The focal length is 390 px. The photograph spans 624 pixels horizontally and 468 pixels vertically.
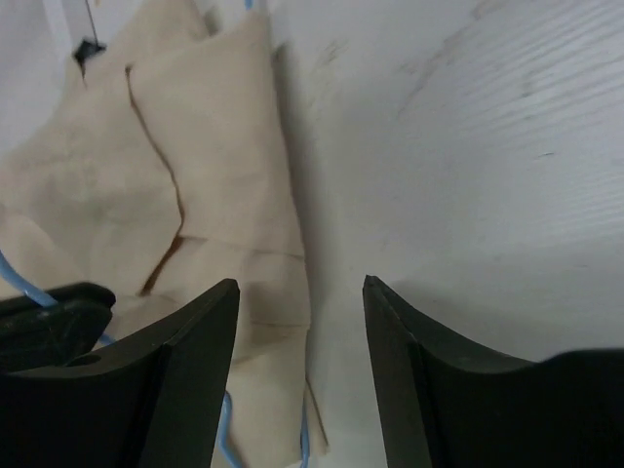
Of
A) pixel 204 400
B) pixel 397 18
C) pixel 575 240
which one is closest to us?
pixel 204 400

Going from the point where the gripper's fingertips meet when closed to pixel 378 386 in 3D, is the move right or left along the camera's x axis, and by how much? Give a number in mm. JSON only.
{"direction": "right", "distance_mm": 26}

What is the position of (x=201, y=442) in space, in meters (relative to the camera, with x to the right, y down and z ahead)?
(-0.030, 0.054, 0.101)

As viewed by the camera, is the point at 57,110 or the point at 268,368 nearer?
the point at 268,368

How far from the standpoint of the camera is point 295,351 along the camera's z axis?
0.189 metres

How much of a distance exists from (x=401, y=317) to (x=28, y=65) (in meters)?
0.453

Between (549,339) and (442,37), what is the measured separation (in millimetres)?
121

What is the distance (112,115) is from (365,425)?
21.1 centimetres

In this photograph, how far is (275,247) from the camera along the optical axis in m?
0.172

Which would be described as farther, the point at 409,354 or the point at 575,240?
the point at 575,240

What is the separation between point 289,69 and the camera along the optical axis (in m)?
0.193

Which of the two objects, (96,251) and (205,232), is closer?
(205,232)

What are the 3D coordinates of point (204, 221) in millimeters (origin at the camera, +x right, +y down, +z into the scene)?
(-54, -7, 190)

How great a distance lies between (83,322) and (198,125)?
99mm

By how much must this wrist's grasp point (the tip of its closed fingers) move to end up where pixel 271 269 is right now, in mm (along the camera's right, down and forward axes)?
(-14, -5, 23)

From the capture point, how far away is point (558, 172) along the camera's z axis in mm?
132

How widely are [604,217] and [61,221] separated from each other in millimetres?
306

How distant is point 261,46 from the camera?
172mm

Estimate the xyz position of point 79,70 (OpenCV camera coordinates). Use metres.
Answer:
(-0.135, -0.096, 0.219)

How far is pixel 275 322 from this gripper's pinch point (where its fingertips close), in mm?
37

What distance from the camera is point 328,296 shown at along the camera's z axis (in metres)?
0.197

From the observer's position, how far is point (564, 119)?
0.129 meters

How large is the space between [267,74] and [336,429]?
0.595 feet

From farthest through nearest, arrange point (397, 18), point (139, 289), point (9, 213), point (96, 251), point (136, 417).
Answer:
1. point (9, 213)
2. point (96, 251)
3. point (139, 289)
4. point (397, 18)
5. point (136, 417)

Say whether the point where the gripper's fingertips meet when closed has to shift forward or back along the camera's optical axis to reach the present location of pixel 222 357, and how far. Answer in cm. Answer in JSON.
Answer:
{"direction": "back", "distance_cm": 2.6}

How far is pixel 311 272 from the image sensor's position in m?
0.202

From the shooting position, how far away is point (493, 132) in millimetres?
142
